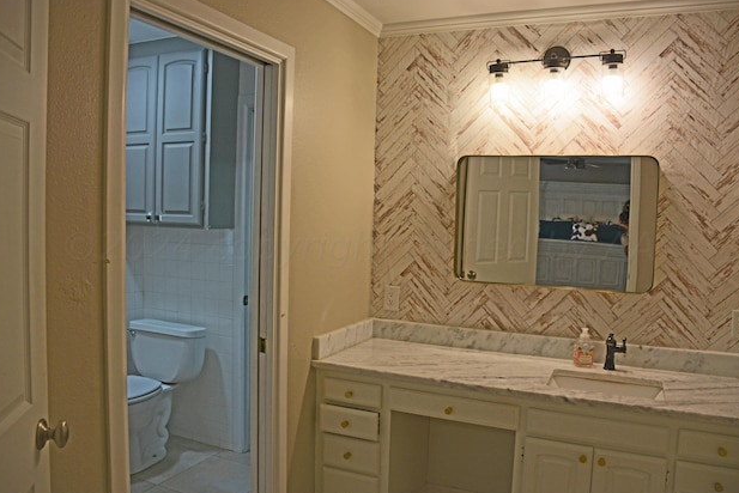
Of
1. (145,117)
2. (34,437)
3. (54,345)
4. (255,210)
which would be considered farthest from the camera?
(145,117)

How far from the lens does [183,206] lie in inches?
134

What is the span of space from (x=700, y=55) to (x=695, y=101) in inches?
7.5

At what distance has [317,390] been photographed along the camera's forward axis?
8.64ft

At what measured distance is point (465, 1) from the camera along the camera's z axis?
2.64 metres

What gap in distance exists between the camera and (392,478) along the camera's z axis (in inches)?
102

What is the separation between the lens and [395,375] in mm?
2464

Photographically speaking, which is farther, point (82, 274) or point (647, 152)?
point (647, 152)

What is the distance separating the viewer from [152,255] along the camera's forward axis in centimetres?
378

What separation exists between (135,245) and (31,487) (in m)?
2.82

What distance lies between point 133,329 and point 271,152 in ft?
6.37

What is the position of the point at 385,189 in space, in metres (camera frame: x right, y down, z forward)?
(0.08, -0.29, 3.09)

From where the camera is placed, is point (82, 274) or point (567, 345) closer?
point (82, 274)

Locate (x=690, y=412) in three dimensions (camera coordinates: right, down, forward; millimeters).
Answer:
(1108, 573, 2054)

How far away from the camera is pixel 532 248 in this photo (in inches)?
111

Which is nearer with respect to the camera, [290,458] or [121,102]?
[121,102]

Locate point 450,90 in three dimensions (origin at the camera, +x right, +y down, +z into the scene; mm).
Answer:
(400, -767, 2934)

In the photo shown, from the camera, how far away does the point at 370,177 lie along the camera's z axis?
307 cm

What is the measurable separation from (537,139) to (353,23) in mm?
1013

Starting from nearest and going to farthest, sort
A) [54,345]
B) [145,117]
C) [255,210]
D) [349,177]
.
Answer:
1. [54,345]
2. [255,210]
3. [349,177]
4. [145,117]

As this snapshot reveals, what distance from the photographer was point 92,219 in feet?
4.96

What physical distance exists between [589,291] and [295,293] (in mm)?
1336

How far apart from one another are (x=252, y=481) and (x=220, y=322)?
1318 millimetres
